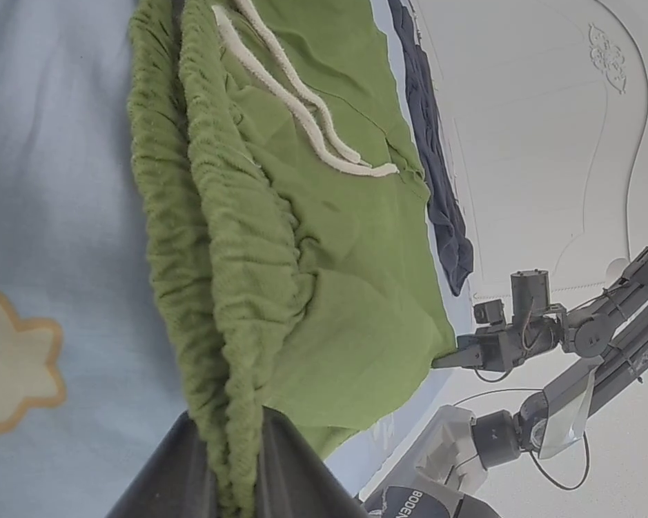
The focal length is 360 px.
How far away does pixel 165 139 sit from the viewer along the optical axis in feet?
0.34

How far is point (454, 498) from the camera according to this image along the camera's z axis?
0.32 metres

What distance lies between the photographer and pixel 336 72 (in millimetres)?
236

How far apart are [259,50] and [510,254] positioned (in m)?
0.99

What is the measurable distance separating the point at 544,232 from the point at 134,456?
1.08 m

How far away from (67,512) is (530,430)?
0.62 meters

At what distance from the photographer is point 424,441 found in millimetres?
474

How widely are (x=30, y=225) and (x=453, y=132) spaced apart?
1160 mm

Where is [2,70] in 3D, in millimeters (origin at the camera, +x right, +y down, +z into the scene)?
(-94, -57, 70)

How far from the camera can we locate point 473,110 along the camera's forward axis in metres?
1.04

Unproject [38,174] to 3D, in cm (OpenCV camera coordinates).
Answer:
(-8.4, -2.4, 8.3)

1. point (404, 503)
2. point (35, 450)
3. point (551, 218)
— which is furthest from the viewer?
point (551, 218)

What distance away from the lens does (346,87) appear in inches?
10.06

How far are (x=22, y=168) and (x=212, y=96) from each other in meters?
0.07

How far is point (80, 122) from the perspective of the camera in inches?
3.76

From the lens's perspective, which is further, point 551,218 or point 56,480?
point 551,218

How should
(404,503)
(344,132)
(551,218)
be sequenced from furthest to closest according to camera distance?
(551,218)
(404,503)
(344,132)

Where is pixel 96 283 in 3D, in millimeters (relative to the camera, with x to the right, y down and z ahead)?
(-72, 9, 99)

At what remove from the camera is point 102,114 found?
103 millimetres

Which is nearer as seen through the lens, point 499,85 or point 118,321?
point 118,321

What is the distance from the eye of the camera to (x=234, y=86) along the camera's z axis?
0.14 metres

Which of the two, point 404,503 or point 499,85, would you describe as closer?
point 404,503

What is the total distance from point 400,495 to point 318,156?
0.31 metres
